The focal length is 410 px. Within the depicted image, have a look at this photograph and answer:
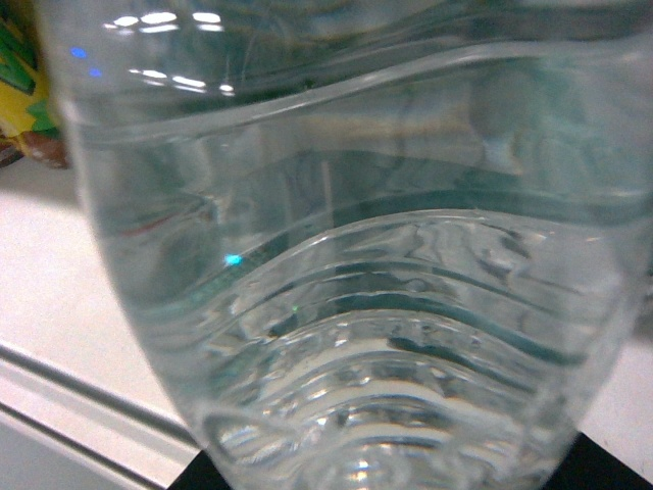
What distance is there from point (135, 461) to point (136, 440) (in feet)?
0.034

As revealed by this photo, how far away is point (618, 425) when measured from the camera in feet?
0.602

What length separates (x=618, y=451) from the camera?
0.177 meters

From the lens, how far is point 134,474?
210 mm

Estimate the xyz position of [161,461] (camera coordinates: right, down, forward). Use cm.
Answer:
(-8.9, 10.8, 21.0)

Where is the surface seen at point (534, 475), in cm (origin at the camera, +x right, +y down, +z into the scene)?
(3.5, 3.9, 7.1)

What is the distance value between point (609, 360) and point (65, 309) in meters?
0.317

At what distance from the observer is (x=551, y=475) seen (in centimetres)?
7.0

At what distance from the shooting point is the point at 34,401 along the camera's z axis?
23.8 cm

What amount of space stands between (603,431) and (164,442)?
213mm

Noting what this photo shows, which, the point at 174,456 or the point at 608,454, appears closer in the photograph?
the point at 608,454

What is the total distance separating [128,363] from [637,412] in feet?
0.864

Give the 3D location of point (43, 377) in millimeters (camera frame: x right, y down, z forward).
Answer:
(-174, 74, 244)

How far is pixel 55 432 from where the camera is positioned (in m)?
0.228

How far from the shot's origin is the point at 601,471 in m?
0.070

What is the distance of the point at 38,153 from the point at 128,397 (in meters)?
0.224

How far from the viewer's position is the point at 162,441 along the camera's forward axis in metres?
0.214

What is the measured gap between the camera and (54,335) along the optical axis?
0.258 m

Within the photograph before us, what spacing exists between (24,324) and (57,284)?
0.103ft

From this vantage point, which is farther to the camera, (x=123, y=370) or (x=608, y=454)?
(x=123, y=370)
